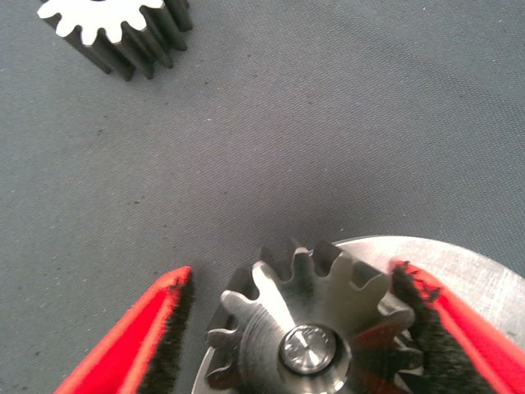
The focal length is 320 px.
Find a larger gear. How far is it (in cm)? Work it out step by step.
Position in the image: (328, 297)
Edges: (222, 318), (413, 318)
Size in the image = 413 - 222 = 191 px
True size: about 4.4 cm
Depth = focal length * true size / size in the image = 320 * 4.4 / 191 = 7.4 cm
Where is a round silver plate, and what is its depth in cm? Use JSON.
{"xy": [467, 266], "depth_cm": 10.1}
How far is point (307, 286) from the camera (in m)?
0.072
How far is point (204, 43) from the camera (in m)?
0.114
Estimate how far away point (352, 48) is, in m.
0.112
